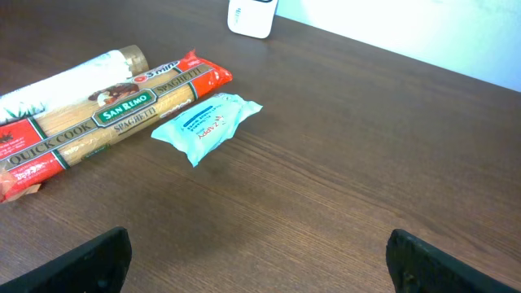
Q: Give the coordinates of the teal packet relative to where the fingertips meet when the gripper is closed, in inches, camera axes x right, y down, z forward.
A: (-2.6, -2.3, 9.1)
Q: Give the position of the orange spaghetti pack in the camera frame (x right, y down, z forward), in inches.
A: (-9.0, -0.3, 11.4)
